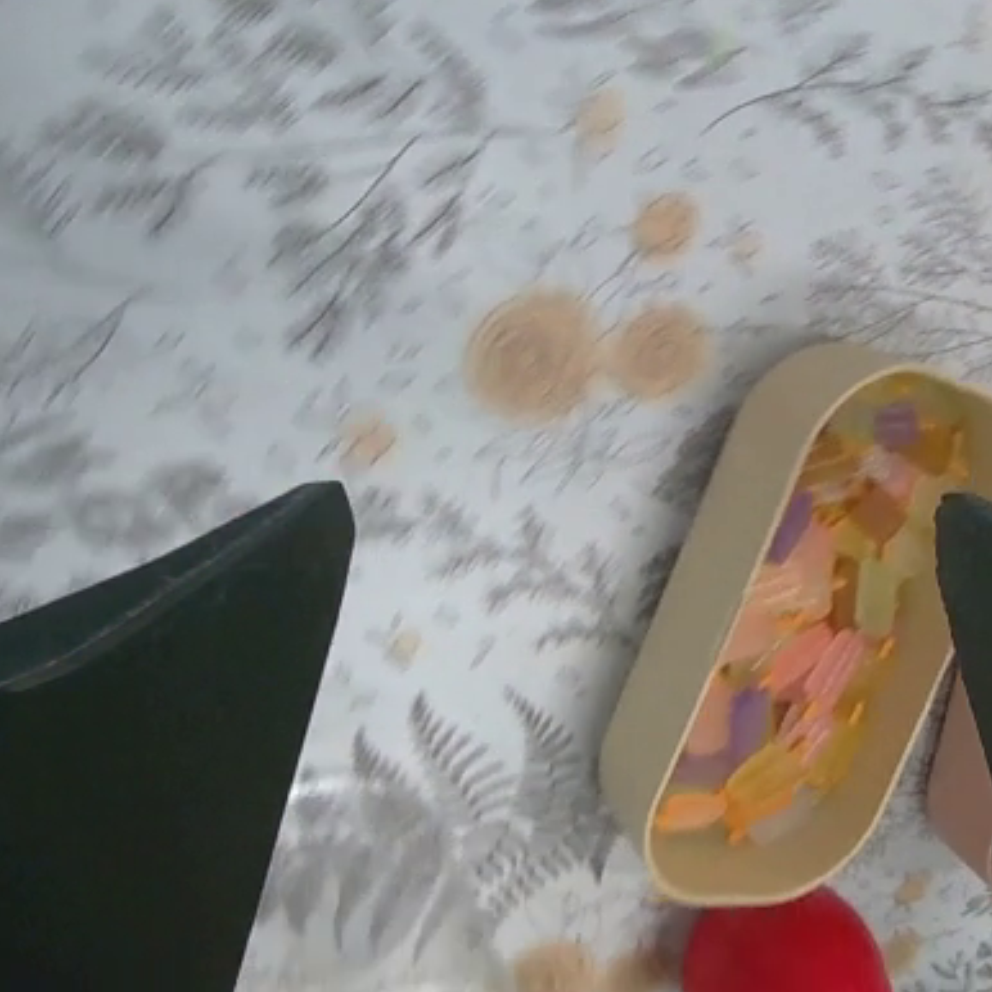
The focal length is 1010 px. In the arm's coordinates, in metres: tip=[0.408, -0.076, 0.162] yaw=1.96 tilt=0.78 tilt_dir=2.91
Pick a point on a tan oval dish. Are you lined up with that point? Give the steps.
Tan oval dish: at (808, 389)
Spot straight below the gripper: (378, 335)
Error right in the picture ≈ 0.118 m
Error up in the picture ≈ -0.023 m
Picture right, in the arm's axes = (cos(yaw), sin(yaw)) = (cos(1.96), sin(1.96)) = (-0.379, 0.925)
Picture up, in the arm's axes = (-sin(yaw), cos(yaw)) = (-0.925, -0.379)
Move = error right * picture right + error up * picture up = 0.118 * (-0.379, 0.925) + (-0.023) * (-0.925, -0.379) = (-0.023, 0.118) m
Target = tip + move = (0.408, -0.076) + (-0.023, 0.118) = (0.385, 0.042) m
Length of the move = sqrt((-0.023)^2 + 0.118^2) = 0.120 m
Lined up (within 0.02 m)? 0.120 >= 0.02, so no
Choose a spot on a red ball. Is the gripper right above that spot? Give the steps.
Red ball: at (803, 949)
Spot straight below the gripper: (378, 335)
Error right in the picture ≈ 0.123 m
Error up in the picture ≈ -0.225 m
Picture right, in the arm's axes = (cos(yaw), sin(yaw)) = (cos(1.96), sin(1.96)) = (-0.379, 0.925)
Picture up, in the arm's axes = (-sin(yaw), cos(yaw)) = (-0.925, -0.379)
Move = error right * picture right + error up * picture up = 0.123 * (-0.379, 0.925) + (-0.225) * (-0.925, -0.379) = (0.162, 0.199) m
Target = tip + move = (0.408, -0.076) + (0.162, 0.199) = (0.570, 0.123) m
Length of the move = sqrt(0.162^2 + 0.199^2) = 0.257 m
Lined up (within 0.02 m)? 0.257 >= 0.02, so no
